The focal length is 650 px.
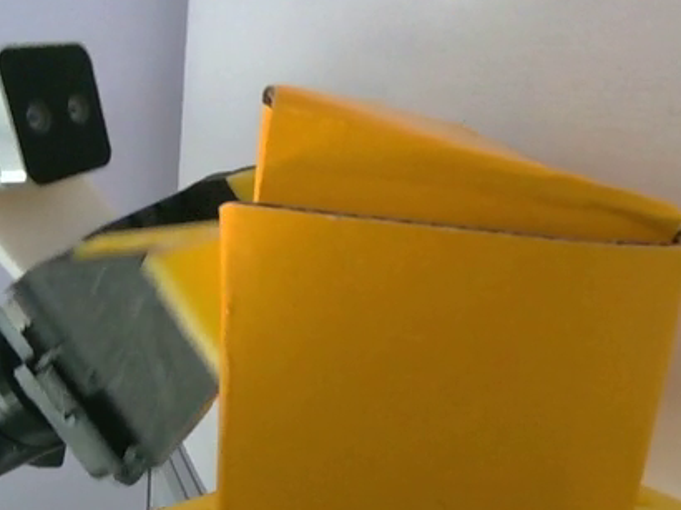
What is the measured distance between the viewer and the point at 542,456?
0.199 feet

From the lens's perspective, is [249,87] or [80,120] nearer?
[80,120]

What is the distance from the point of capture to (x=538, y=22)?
7.78 inches

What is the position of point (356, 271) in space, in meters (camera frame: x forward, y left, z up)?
(0.058, -0.001, -0.001)

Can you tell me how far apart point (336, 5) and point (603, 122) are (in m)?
0.191

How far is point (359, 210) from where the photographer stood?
6.0cm

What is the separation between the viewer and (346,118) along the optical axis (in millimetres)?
59

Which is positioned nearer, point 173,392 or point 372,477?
point 372,477

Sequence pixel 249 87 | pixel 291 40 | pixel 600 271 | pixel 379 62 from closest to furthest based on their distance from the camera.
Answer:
pixel 600 271
pixel 379 62
pixel 291 40
pixel 249 87

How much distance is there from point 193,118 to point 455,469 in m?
0.561

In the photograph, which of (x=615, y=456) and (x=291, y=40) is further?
(x=291, y=40)

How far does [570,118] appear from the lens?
0.610 feet

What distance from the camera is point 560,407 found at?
60 millimetres

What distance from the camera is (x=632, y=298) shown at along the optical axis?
2.25 inches

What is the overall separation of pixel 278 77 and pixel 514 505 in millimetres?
367

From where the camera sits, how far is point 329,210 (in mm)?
60

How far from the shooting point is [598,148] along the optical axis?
0.579 ft

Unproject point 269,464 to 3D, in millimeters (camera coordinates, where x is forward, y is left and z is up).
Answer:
(63, 7, -20)

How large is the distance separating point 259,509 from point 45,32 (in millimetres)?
602

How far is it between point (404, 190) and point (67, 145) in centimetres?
16.3

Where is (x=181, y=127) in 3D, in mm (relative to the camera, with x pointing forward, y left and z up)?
(626, 149, 121)

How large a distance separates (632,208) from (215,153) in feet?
1.606

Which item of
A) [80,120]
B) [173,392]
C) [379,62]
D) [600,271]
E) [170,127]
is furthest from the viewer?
[170,127]
